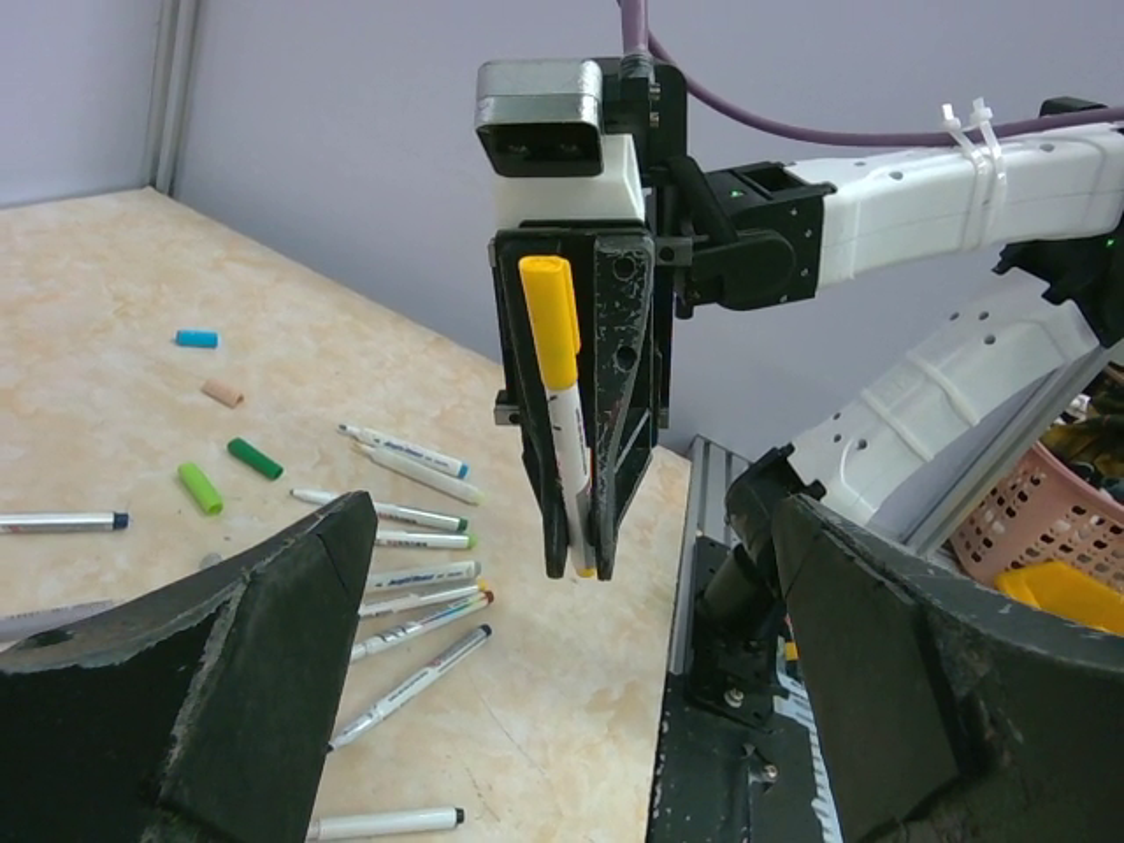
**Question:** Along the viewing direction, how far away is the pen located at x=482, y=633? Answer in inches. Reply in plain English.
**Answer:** From the viewpoint of this photo, the pen located at x=482, y=633 is 17.5 in away.

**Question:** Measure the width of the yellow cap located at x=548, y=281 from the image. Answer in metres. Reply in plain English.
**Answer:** The width of the yellow cap located at x=548, y=281 is 0.013 m.

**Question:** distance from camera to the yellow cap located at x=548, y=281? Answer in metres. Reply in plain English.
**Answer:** In this image, the depth of the yellow cap located at x=548, y=281 is roughly 0.181 m.

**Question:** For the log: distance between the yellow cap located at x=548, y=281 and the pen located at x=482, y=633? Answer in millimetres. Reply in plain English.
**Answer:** The direct distance between the yellow cap located at x=548, y=281 and the pen located at x=482, y=633 works out to 319 mm.

